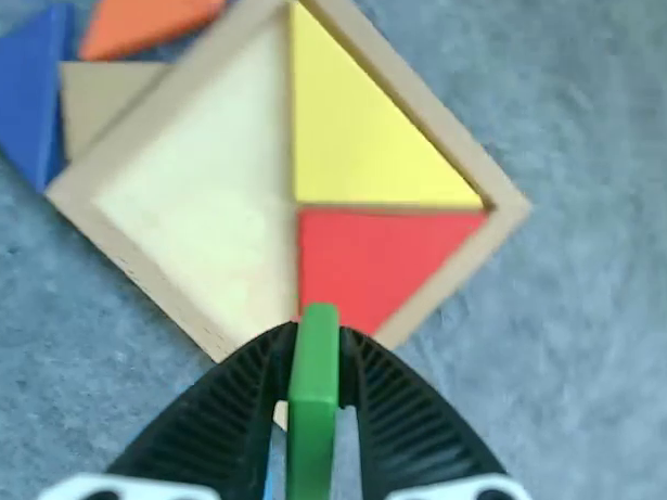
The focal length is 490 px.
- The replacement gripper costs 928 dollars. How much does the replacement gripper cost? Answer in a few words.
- 928 dollars
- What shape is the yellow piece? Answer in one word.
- Triangle
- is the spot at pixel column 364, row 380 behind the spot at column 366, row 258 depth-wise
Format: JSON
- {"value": false}
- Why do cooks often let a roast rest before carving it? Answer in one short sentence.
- Resting helps the meat keep its juices when it is cut.
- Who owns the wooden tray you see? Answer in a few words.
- Can't tell from the photo.
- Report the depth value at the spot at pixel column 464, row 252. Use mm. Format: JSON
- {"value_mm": 176}
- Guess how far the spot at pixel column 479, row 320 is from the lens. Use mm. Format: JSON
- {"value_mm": 187}
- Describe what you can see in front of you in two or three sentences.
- A wooden tray sits at an angle on a mottled blue-grey surface, with a yellow piece and a red piece fitted in one half and the other half empty. Blue, orange and tan pieces lie outside the tray near the upper left. In the foreground, my black gripper fingers are holding a green piece.
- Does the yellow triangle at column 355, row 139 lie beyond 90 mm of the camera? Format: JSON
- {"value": true}
